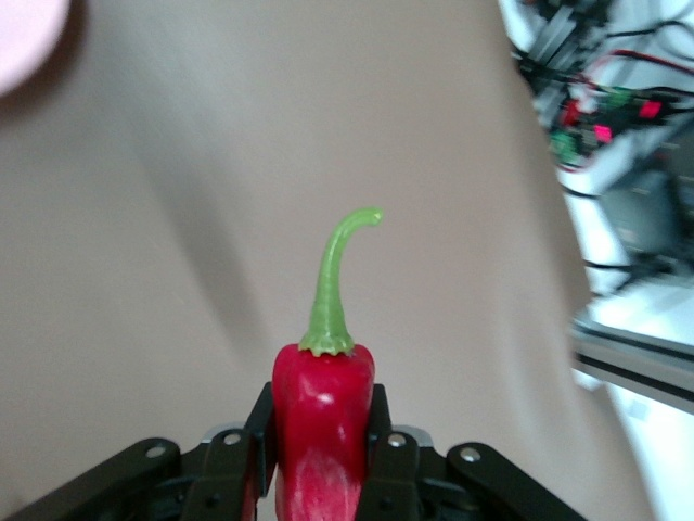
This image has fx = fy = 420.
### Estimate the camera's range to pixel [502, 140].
40.5 centimetres.

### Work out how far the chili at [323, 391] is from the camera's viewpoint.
12.7 centimetres.

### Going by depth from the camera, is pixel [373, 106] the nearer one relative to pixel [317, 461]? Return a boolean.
False

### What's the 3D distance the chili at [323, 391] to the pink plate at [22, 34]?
33.7 centimetres.

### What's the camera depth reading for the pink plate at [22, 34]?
29.0 centimetres.

